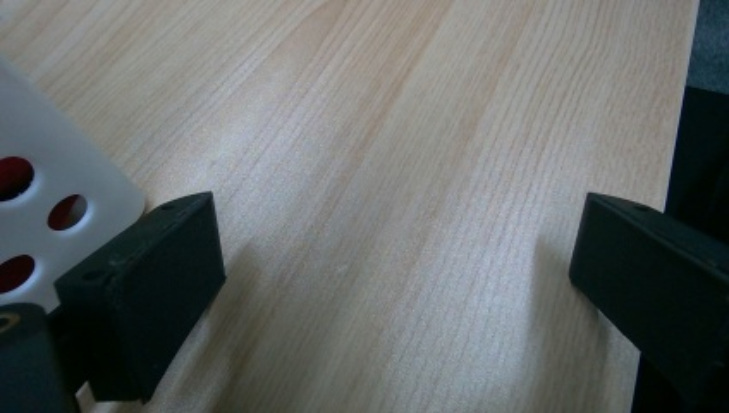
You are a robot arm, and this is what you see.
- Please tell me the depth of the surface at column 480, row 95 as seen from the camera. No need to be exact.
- Around 12 cm.
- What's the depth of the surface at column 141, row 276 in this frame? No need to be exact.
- Around 6 cm.
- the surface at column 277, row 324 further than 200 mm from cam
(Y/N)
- N.
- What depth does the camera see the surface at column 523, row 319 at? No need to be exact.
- Around 9 cm.
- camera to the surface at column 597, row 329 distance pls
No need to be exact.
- Around 9 cm.
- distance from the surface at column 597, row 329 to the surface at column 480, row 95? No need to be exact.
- Around 8 cm.
